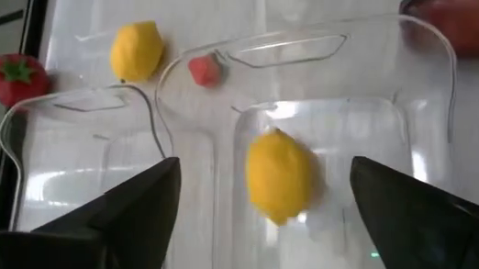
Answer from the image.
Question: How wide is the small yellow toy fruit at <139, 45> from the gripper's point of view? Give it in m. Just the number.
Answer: 0.053

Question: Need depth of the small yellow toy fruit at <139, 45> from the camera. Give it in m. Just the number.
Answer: 0.303

